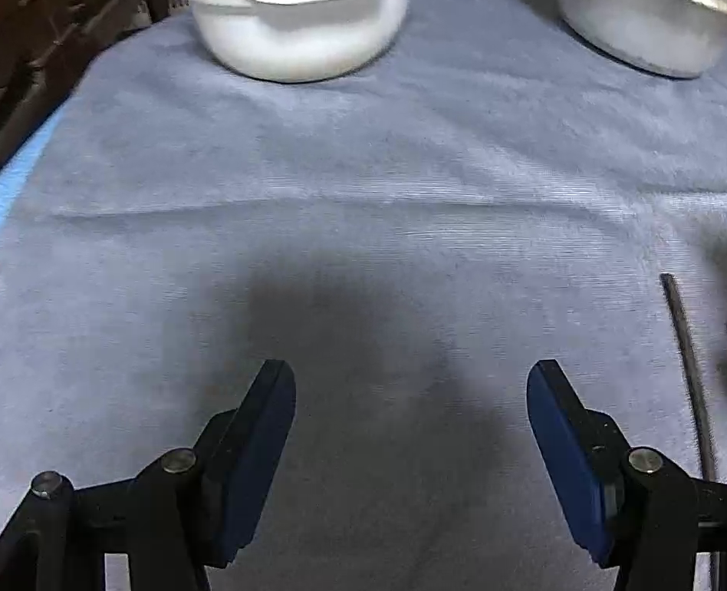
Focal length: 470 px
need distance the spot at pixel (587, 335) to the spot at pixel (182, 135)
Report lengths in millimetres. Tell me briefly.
261 millimetres or so.

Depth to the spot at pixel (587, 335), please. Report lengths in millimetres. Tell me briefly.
Depth: 202 millimetres.

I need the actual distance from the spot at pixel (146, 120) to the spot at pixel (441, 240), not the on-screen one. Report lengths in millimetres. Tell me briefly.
215 millimetres

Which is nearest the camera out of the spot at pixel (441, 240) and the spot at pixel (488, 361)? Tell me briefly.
The spot at pixel (488, 361) is closest.

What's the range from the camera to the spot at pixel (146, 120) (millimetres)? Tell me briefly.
Its depth is about 282 millimetres.

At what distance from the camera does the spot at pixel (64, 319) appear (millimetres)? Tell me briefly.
It's roughly 208 millimetres from the lens.

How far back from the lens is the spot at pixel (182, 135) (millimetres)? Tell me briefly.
About 273 millimetres.

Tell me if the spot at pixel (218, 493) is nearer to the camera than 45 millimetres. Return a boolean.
false

